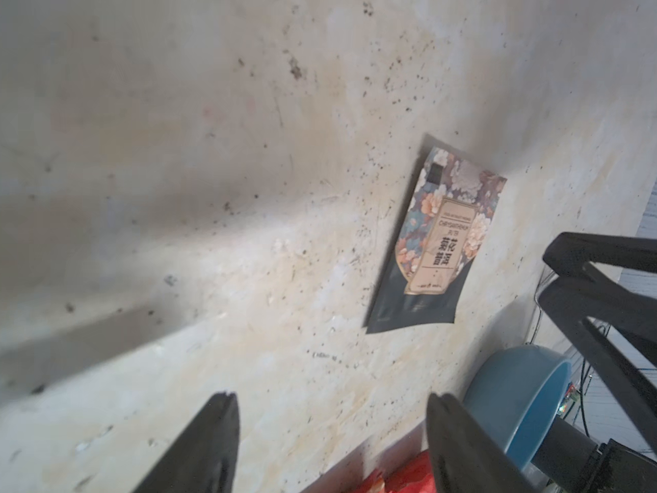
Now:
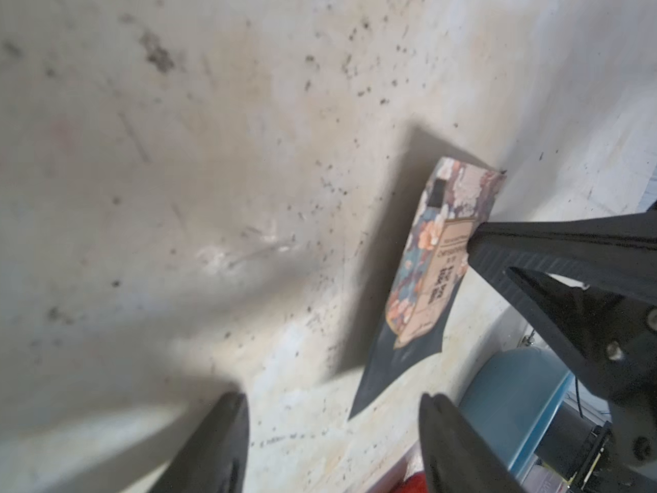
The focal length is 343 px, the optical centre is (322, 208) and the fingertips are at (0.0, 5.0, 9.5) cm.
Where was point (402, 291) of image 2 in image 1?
[409, 242]
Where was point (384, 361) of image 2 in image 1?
[395, 299]
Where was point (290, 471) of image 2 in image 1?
[329, 392]
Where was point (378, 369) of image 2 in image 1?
[389, 304]
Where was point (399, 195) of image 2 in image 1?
[414, 175]
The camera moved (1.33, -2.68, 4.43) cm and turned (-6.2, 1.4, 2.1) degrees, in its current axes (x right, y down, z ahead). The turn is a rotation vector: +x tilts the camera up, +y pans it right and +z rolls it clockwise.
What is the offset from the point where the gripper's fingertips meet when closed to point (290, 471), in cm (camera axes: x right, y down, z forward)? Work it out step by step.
Same point in image 1: (329, 392)
Lens distortion: small
Without the rotation = (329, 392) rotated by (6.2, -1.4, -2.1) degrees = (326, 346)
Parallax in y = 346 - 471 = -125 px
Pixels from centre = 346 - 208 = 138 px
Depth = (focal length × move down - pixels from centre × move ahead) / parallax = (343 × (-2.68) - 138 × 4.43) / (-125) = (-919.24 - 611.34) / (-125) = -1530.58 / (-125) = 12.2 cm
Right of the camera ≈ -1.2 cm
Down from the camera ≈ 8.7 cm
Offset = (right, down, depth) - fingertips = (-1.2, 8.7, 12.2) - (0.0, 5.0, 9.5) = (-1.2, 3.7, 2.7) cm
Between the fingers? no
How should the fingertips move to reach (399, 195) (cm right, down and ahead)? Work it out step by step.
Same point in image 1: (414, 175)
Lens distortion: small
Without the rotation = (414, 175) rotated by (6.2, -1.4, -2.1) degrees = (405, 134)
Parallax in y = 134 - 195 = -61 px
Pixels from centre = 134 - 208 = -74 px
Depth = (focal length × move down - pixels from centre × move ahead) / parallax = (343 × (-2.68) - (-74) × 4.43) / (-61) = (-919.24 - (-327.82)) / (-61) = -591.42 / (-61) = 9.7 cm
Right of the camera = (x - centre x) × depth / focal length = (399 - 322) × 9.7 / 343 = 2.2 cm
Down from the camera = (y - centre y) × depth / focal length = (195 - 208) × 9.7 / 343 = -0.4 cm
Offset = (right, down, depth) - fingertips = (2.2, -0.4, 9.7) - (0.0, 5.0, 9.5) = (2.2, -5.4, 0.2) cm
Between the fingers? no
